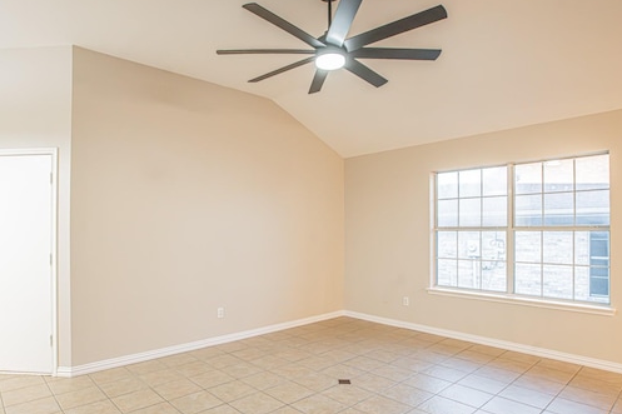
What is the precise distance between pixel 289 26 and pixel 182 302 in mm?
3087

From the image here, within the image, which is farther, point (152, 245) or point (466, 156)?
point (466, 156)

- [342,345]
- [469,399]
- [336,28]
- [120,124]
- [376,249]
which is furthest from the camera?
[376,249]

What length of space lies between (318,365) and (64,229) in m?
2.78

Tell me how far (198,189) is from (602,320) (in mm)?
4361

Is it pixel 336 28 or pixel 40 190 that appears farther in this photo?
pixel 40 190

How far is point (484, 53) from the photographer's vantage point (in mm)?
3680

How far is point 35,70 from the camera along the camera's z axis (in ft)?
11.4

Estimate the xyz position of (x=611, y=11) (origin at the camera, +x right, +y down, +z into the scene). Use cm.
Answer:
(213, -139, 308)

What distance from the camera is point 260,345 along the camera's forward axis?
447 centimetres

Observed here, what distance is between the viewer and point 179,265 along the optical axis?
13.7ft

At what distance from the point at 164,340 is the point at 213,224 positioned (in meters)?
1.40

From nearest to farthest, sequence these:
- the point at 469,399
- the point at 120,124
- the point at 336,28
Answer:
the point at 336,28 → the point at 469,399 → the point at 120,124

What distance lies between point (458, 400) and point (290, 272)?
273 cm

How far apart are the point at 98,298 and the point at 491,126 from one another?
464 centimetres

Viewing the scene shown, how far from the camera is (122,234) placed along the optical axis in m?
3.75

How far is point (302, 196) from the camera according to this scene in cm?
561

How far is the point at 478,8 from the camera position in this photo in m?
3.14

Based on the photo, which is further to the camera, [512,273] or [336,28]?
[512,273]

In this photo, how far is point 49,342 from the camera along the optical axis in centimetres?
338

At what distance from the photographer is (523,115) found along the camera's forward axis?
442 centimetres

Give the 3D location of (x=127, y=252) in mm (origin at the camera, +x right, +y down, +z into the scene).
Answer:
(-1867, 457, 3782)

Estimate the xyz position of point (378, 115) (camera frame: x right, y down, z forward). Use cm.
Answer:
(82, -112, 501)
